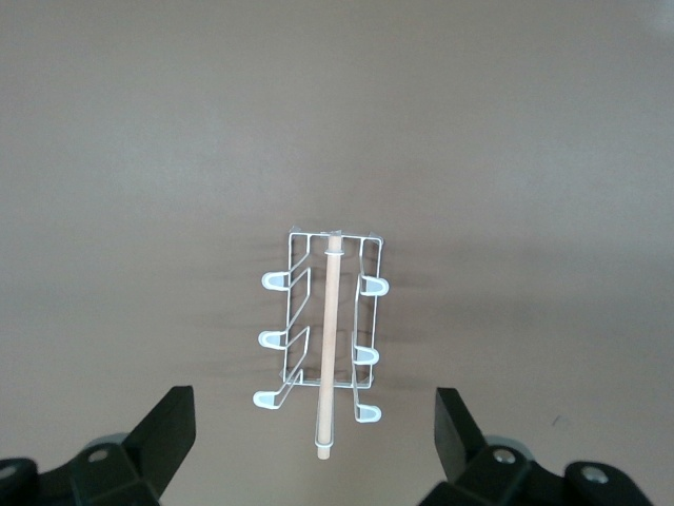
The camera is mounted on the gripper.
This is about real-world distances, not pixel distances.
**How far is pixel (x=561, y=449) from pixel (x=112, y=370)?**
71.5 cm

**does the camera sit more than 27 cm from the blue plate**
I can't find the blue plate in this picture.

